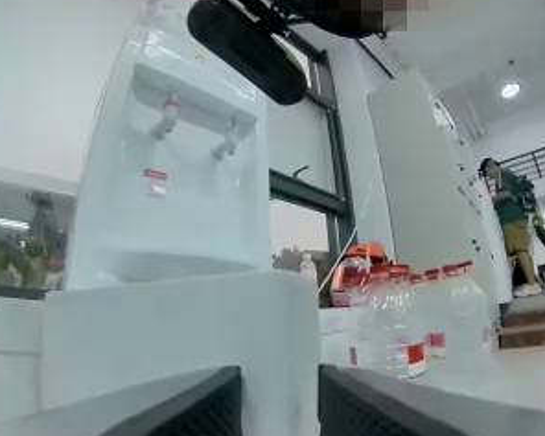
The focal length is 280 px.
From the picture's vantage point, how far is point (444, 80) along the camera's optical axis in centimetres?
270.4

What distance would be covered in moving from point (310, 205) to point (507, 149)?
7796 millimetres

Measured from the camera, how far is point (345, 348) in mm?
1015

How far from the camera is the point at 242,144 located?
1.725ft

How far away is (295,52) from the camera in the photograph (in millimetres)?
2240

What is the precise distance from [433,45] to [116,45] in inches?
116.58

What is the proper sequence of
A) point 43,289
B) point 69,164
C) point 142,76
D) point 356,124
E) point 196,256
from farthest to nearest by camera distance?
point 356,124 → point 69,164 → point 43,289 → point 142,76 → point 196,256

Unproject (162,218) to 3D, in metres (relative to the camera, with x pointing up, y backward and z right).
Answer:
(0.001, -0.382, -0.156)

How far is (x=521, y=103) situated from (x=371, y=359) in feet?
27.966

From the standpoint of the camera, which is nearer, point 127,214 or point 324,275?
point 127,214

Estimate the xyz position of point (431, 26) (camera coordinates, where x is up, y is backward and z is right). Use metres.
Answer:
(1.933, -2.251, 1.565)

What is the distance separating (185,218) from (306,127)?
5.356 ft

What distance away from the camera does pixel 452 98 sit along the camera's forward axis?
17.283 ft

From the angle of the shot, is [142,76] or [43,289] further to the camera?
[43,289]

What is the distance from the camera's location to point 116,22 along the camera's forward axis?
3.695ft

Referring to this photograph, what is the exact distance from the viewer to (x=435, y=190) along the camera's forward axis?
1419 mm

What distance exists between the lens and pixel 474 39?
2.265 metres
